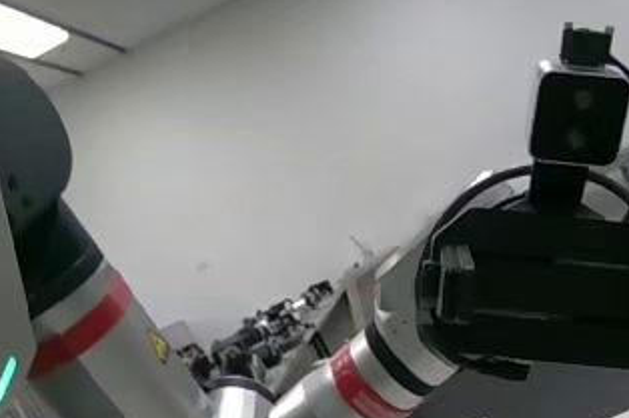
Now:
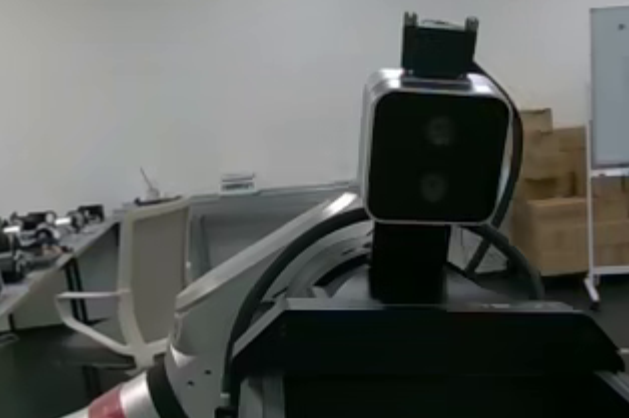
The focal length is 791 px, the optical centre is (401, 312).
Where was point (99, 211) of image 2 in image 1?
[326, 286]
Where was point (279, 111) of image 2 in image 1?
[456, 141]
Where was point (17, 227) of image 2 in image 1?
[263, 320]
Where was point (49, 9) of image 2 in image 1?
[236, 126]
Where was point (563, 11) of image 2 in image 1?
out of view
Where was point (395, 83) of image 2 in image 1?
moved
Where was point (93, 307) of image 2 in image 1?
hidden
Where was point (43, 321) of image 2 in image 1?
hidden
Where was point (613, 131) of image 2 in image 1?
out of view
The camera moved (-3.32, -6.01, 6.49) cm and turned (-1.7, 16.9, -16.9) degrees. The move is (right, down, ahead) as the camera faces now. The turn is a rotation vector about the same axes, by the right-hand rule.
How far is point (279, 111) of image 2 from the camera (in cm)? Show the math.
In image 1: (456, 141)
Lens distortion: small
With the camera's turn undone = (456, 141) rotated by (1.7, -16.9, 16.9) degrees = (275, 103)
Parallax in y = 103 - 111 = -8 px, too small to triangulate
Depth ~ 489.6 cm
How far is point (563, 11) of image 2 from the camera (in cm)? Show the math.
In image 1: out of view, so can't triangulate
Depth ~ 510.7 cm
